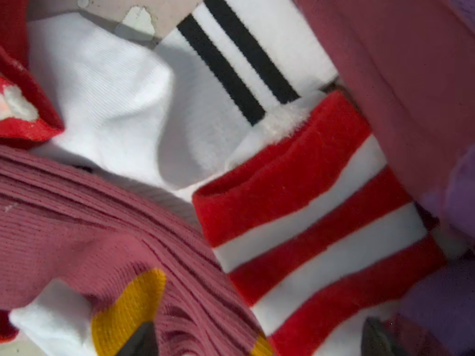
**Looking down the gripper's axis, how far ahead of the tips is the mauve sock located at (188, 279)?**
4.6 cm forward.

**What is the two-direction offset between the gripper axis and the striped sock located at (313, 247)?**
Approximately 2.4 cm right and 0.1 cm up.

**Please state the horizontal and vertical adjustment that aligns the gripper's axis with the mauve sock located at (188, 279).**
You'd move 3.0 cm left and 2.9 cm down.

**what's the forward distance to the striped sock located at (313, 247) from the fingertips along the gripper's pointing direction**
3.4 cm.

